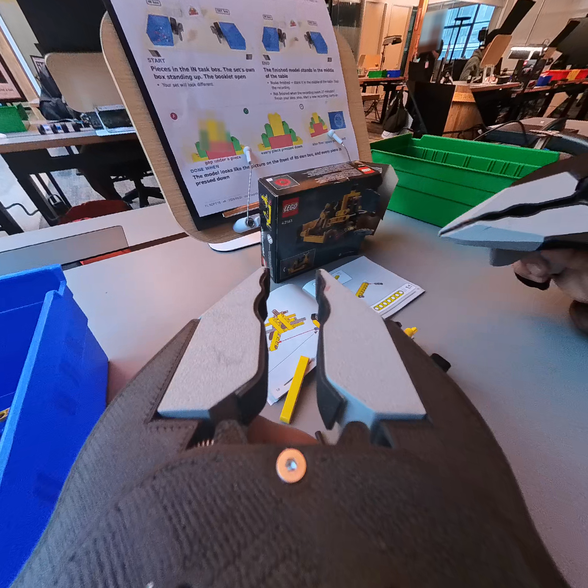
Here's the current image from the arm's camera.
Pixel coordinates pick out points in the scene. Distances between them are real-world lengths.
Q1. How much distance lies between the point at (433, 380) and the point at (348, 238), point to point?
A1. 30 centimeters

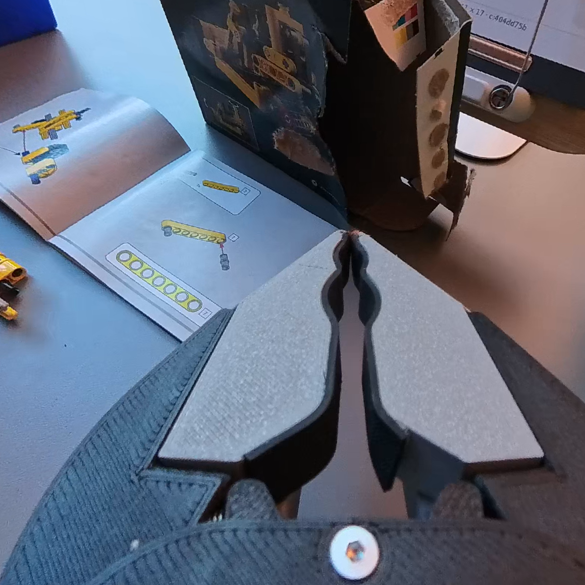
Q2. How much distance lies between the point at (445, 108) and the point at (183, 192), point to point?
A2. 16 centimeters

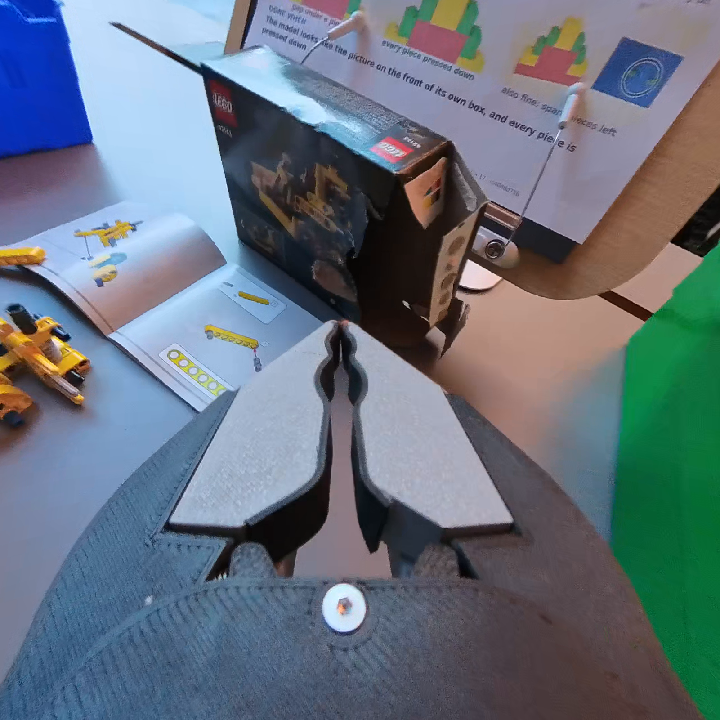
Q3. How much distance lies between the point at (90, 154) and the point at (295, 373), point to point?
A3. 38 centimeters

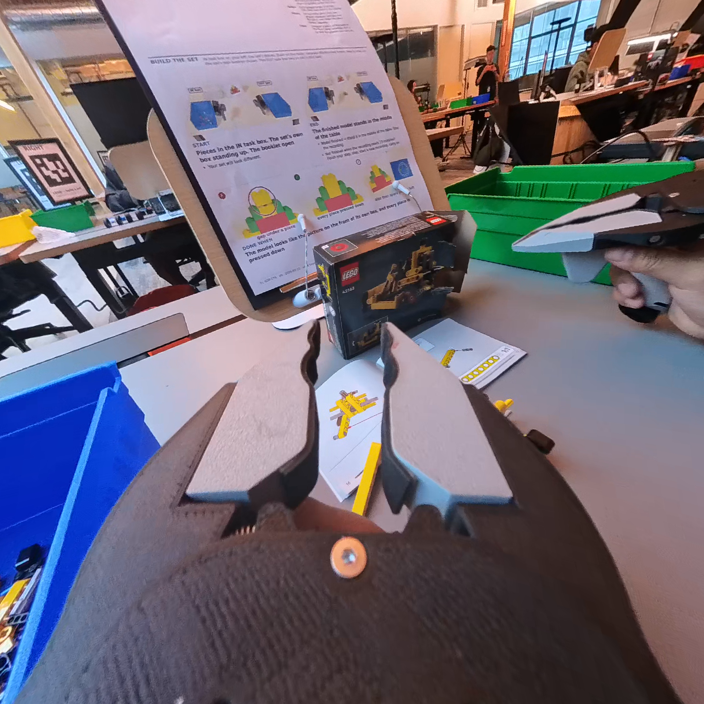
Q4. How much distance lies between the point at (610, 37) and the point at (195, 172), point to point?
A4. 370 centimeters

